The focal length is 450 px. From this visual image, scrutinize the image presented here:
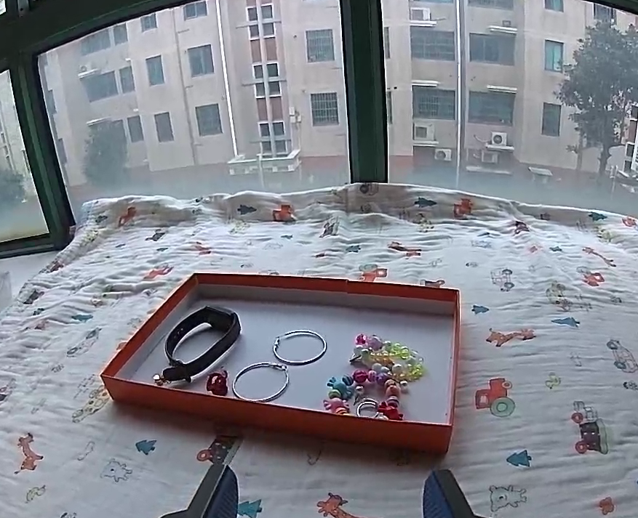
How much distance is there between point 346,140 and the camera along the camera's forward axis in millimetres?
696

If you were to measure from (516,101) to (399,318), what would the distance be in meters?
0.423

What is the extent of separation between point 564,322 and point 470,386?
154 millimetres

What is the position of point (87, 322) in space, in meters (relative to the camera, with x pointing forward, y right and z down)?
(0.504, -0.290, 0.067)

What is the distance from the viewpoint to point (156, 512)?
0.842 feet

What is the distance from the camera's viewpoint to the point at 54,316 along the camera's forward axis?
1.666ft

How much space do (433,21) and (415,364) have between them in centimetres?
51.1

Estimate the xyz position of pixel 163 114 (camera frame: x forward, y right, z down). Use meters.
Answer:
(0.717, -0.264, -0.260)

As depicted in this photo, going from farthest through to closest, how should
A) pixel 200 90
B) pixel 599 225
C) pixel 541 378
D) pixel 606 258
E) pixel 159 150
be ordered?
pixel 159 150, pixel 200 90, pixel 599 225, pixel 606 258, pixel 541 378

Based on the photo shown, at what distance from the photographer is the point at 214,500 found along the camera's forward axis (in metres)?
0.084

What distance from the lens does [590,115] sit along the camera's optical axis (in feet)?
1.982

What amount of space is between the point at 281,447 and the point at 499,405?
0.178 m

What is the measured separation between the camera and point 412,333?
1.384 feet

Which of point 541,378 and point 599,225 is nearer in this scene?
point 541,378

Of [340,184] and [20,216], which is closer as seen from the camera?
[340,184]

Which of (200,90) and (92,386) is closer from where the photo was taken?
(92,386)

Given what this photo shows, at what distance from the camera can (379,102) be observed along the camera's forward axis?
25.14 inches

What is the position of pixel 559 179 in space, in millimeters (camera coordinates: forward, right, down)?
(659, 391, -150)

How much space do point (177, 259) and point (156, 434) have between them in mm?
328

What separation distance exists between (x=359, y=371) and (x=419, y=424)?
8.9 cm

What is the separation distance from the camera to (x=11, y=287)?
69.3 centimetres

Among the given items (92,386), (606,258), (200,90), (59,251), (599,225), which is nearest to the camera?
(92,386)

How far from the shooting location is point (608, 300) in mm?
449
